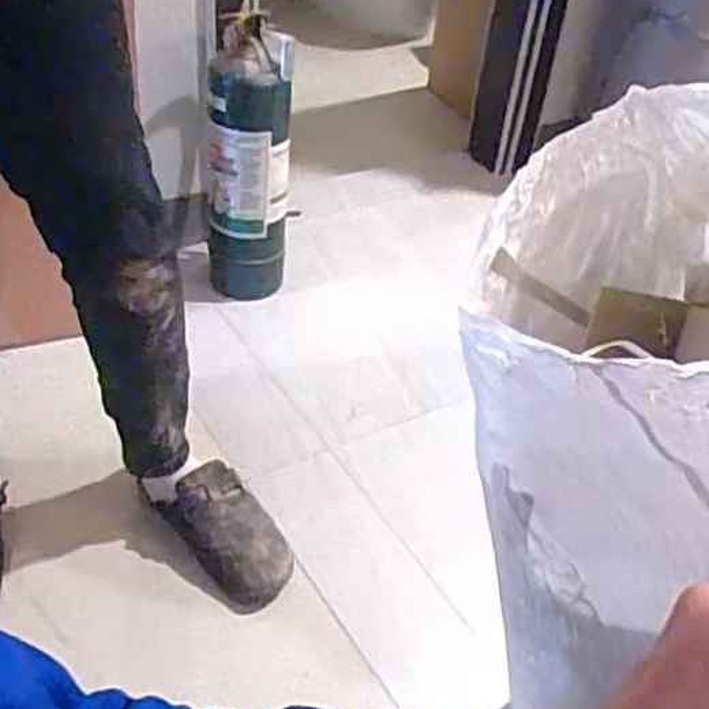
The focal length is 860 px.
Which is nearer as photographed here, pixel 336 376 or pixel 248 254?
pixel 336 376

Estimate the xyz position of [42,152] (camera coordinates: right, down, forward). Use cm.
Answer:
(-27.3, -17.7, 76.5)

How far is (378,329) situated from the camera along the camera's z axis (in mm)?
1545

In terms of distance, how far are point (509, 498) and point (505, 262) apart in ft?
0.444

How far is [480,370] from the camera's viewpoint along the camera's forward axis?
420 mm

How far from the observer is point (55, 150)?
2.498ft

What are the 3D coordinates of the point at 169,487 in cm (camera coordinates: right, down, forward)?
(-23.8, 17.2, 111.2)

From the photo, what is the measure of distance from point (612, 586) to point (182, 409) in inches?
26.43

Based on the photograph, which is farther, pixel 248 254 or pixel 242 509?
pixel 248 254

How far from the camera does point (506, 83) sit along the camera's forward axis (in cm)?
248.4

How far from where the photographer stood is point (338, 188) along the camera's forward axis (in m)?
2.001

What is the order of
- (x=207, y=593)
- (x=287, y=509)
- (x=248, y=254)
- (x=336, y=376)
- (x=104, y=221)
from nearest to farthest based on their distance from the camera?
1. (x=104, y=221)
2. (x=207, y=593)
3. (x=287, y=509)
4. (x=336, y=376)
5. (x=248, y=254)

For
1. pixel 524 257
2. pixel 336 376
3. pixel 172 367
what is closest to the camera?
pixel 524 257

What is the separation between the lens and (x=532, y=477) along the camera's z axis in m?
0.448

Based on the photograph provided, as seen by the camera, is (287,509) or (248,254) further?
(248,254)

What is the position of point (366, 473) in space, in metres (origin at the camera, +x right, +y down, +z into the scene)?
(0.018, 0.181, 1.307)

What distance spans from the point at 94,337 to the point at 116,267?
15.9 cm

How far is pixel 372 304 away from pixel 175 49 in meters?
0.555

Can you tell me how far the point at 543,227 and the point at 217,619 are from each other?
75.5 cm

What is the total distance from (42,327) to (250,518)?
52.9 cm

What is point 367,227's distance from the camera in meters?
1.772

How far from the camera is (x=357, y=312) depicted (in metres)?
1.571

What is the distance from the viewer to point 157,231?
810 mm
